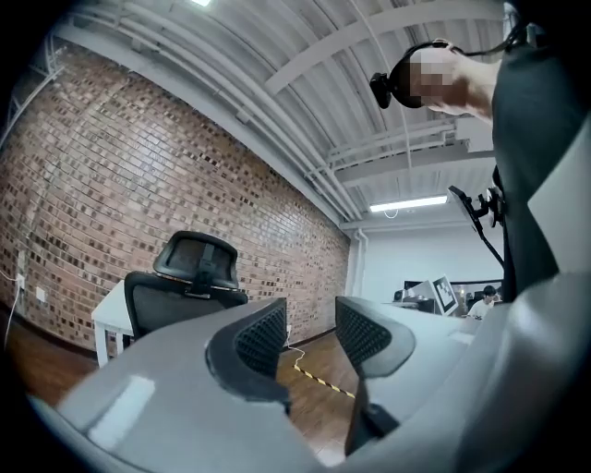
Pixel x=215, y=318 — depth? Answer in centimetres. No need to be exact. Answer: approximately 7 cm
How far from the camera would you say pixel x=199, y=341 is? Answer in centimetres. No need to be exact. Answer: approximately 5 cm
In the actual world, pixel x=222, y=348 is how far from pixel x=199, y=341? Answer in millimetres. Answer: approximately 11 mm
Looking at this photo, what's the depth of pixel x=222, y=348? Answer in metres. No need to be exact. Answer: approximately 0.05 m
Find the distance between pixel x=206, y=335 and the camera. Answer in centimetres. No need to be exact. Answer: approximately 5 cm
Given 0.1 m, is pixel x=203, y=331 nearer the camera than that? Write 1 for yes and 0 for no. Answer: 1
